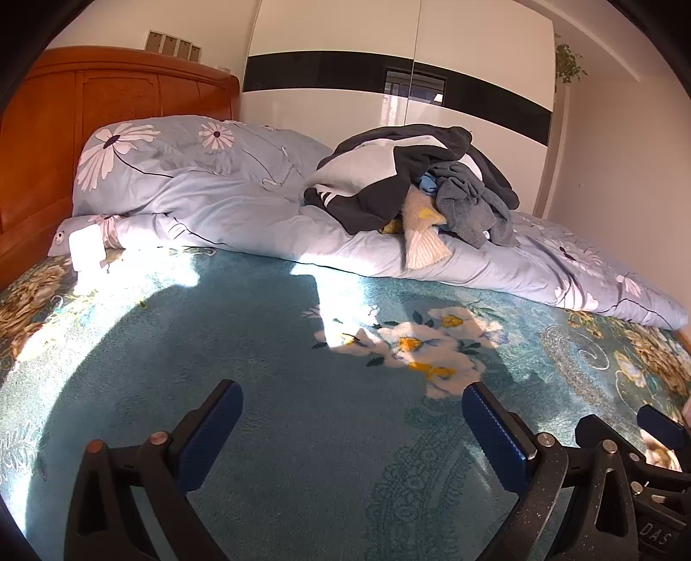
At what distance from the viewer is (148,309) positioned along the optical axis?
249 mm

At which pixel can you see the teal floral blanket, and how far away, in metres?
[302,410], 0.186 metres

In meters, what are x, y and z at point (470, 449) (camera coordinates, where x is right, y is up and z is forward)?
(0.090, -0.109, 0.163)

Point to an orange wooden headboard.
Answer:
(52,129)

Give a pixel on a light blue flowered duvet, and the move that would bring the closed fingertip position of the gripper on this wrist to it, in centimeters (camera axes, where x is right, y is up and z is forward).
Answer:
[216,203], offset (-20.7, 19.1, 22.1)

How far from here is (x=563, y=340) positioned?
0.944 feet

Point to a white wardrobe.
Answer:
[388,64]

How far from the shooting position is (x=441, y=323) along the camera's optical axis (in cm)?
29.8

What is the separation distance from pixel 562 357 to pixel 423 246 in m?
0.245

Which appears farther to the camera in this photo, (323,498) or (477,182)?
(477,182)

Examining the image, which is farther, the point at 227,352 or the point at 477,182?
the point at 477,182

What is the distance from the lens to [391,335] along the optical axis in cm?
27.3

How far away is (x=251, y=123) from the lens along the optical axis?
136.0 centimetres

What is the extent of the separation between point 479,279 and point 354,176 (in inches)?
9.70

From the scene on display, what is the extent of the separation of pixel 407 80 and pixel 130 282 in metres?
1.728

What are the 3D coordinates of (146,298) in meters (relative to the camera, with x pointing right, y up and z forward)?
(-0.261, 0.007, 0.267)

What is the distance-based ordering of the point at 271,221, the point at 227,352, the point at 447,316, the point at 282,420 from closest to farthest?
1. the point at 282,420
2. the point at 227,352
3. the point at 447,316
4. the point at 271,221

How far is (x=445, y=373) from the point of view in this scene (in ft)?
0.758

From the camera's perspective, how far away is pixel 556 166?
89.55 inches

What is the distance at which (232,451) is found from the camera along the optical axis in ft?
0.480

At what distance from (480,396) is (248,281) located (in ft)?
1.003
